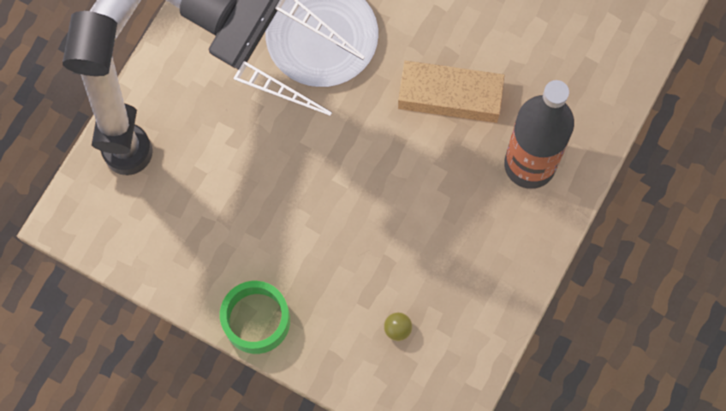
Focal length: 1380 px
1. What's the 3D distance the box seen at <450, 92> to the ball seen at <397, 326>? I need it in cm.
35cm
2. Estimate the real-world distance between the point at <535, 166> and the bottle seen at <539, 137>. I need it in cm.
10cm
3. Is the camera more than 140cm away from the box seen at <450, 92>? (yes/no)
yes
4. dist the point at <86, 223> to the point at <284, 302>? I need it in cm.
32cm
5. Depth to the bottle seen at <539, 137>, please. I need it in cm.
179cm
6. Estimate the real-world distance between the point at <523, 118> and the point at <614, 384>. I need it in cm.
98cm
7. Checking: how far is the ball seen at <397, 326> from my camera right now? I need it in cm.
189cm
